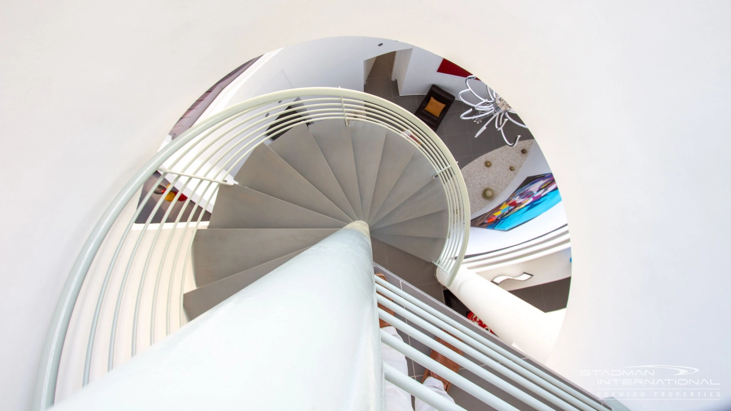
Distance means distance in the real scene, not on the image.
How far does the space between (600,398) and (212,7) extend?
361cm

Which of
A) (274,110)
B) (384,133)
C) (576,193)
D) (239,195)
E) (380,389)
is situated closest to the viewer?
(380,389)

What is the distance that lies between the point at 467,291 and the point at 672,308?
2.55 metres

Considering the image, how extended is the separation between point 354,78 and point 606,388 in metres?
6.91

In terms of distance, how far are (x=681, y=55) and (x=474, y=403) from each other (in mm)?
2277

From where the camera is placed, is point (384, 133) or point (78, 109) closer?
point (78, 109)

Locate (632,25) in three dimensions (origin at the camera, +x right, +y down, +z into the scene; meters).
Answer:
(1.42, -0.96, 1.75)

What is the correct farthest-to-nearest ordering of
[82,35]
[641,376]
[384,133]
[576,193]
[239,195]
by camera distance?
[384,133] → [239,195] → [576,193] → [641,376] → [82,35]

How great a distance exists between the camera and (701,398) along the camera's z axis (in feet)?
5.45

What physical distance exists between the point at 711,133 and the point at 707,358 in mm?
1091

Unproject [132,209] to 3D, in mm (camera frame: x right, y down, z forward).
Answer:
(-1560, 26, 2211)

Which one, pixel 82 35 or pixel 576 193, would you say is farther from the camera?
pixel 576 193

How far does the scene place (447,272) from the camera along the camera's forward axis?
476 cm

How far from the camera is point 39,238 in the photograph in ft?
4.58

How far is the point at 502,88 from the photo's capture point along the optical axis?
2984mm

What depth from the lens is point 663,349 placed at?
185cm

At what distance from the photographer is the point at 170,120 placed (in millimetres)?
2336

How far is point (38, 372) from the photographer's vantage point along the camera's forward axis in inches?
52.8

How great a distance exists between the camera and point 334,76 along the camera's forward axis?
7.00 metres

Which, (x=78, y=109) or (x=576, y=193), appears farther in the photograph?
(x=576, y=193)

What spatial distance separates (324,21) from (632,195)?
261 cm

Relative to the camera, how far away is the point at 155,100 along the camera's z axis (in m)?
2.07

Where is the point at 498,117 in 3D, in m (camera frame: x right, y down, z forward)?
(2.85, -1.88, 7.04)
